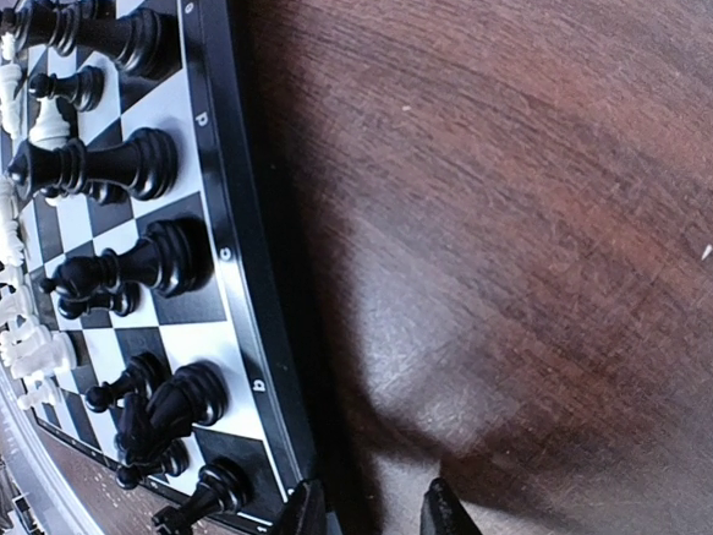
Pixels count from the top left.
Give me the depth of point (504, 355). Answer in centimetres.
8.1 cm.
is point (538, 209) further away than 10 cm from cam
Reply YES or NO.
NO.
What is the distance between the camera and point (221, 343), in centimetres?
9.7 cm.
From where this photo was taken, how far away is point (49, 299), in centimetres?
15.9 cm.
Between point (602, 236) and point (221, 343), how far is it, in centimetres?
8.7 cm.
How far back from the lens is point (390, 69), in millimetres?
82 mm.
